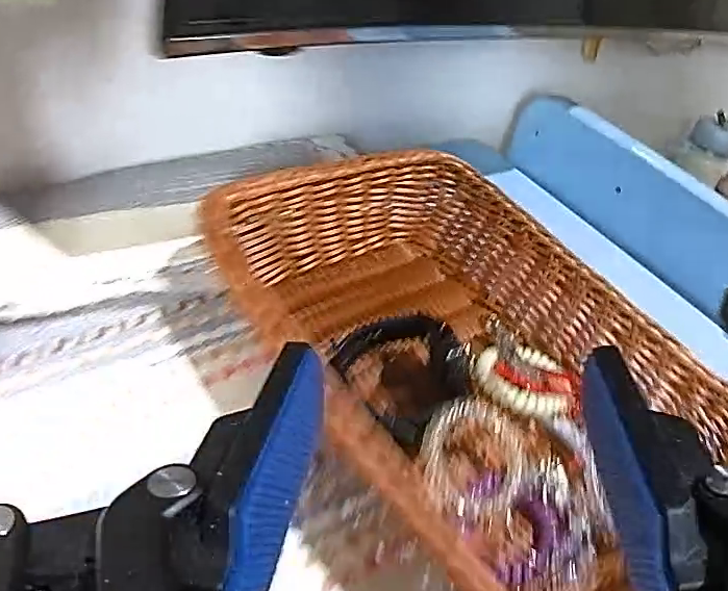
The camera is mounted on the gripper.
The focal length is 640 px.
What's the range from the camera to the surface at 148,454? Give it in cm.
29.3 cm

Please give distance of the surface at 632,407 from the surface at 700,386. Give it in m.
0.252 m

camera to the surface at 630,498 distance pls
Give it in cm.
8.5 cm

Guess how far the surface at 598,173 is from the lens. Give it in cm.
50.4 cm

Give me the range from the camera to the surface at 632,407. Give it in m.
0.095 m

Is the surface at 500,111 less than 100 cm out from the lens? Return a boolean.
true

